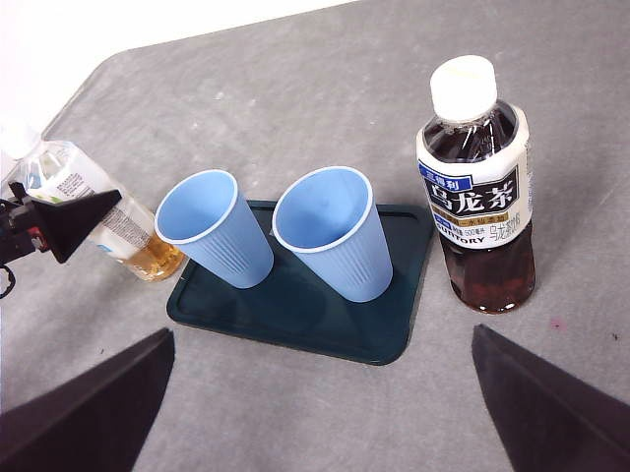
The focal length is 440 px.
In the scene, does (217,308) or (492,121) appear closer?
(492,121)

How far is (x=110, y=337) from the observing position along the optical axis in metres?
0.499

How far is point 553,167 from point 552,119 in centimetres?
6.4

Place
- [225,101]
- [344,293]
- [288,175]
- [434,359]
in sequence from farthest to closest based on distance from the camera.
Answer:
[225,101] → [288,175] → [344,293] → [434,359]

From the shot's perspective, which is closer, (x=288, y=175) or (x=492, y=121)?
(x=492, y=121)

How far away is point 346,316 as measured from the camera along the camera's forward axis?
0.404 m

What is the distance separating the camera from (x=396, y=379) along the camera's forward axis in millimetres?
360

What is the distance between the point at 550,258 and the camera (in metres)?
0.371

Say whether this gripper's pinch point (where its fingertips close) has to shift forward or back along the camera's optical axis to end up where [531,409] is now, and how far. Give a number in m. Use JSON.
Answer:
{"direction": "back", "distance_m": 0.030}

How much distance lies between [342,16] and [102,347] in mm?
592

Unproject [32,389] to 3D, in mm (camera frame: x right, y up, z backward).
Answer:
(-325, -175, -497)

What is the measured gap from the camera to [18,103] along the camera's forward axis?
0.871 m

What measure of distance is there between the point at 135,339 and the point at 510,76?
0.510 meters

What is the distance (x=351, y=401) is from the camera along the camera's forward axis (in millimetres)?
362

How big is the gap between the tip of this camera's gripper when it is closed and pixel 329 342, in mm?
279

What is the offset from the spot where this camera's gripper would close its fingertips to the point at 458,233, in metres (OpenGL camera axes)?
(0.085, 0.030, -0.160)

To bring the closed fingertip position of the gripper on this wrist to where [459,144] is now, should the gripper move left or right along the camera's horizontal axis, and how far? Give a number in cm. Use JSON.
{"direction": "right", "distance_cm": 7.1}

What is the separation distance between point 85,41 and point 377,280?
0.929m

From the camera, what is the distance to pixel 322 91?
0.620m

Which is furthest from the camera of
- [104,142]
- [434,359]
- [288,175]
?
[104,142]

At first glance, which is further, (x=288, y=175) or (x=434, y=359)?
(x=288, y=175)

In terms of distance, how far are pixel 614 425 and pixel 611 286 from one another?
319 mm

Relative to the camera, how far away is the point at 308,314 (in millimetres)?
420

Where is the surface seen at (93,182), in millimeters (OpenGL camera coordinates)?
(-215, 49, -416)

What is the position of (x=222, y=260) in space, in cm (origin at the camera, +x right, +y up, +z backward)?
(-9.3, -2.4, -41.3)

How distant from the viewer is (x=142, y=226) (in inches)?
18.51

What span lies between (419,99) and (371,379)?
0.340 meters
